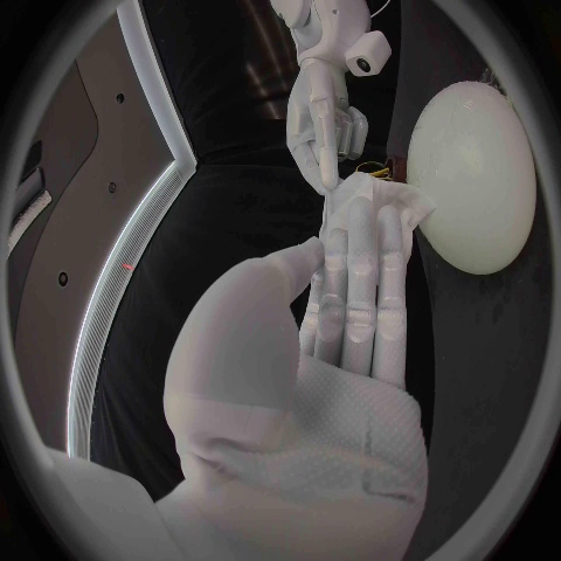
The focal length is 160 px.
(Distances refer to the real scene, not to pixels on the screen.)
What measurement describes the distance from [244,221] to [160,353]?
0.730m

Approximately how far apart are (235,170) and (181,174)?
1.739 feet

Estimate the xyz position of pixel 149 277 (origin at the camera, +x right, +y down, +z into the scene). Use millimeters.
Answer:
(-886, -23, 839)

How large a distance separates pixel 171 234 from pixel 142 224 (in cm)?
29.3

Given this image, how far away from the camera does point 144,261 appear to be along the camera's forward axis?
2.973 ft

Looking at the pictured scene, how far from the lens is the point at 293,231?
78.3 centimetres

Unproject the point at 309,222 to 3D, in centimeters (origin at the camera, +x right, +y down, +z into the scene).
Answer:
(13.8, -24.5, 79.3)

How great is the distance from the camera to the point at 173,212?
1.049 meters

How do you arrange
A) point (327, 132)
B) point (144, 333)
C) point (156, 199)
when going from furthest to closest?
1. point (156, 199)
2. point (144, 333)
3. point (327, 132)

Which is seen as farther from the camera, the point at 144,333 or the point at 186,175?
the point at 186,175

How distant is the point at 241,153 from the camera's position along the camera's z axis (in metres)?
1.140

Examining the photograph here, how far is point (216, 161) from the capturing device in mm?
1179

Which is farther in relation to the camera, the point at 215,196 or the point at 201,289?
the point at 215,196

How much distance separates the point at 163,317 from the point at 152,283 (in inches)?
9.90

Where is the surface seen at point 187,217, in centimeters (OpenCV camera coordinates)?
(-67.3, -36.4, 98.0)

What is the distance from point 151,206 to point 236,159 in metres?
0.750

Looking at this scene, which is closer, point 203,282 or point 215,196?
point 203,282

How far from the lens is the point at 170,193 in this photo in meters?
1.064

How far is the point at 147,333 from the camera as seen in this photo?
688 mm

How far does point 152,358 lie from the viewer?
631 millimetres

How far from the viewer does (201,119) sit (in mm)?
943

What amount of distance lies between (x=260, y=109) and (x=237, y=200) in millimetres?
591

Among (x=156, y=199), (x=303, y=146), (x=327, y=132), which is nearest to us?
(x=327, y=132)
